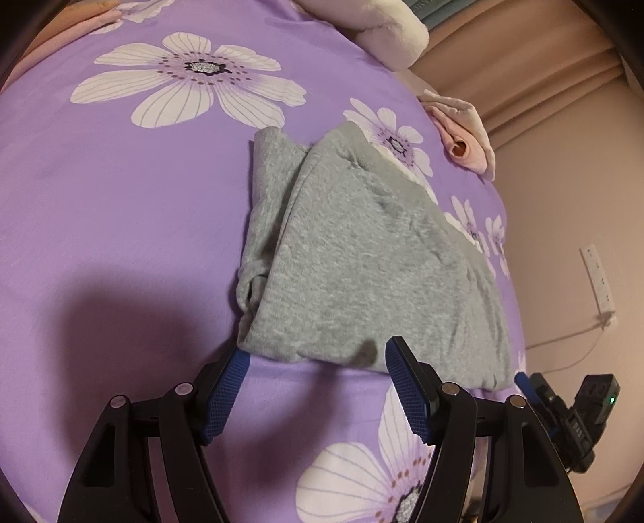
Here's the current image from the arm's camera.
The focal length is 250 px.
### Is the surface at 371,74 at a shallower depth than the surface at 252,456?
No

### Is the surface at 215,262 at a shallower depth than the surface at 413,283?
Yes

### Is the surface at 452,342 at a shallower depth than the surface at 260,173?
No

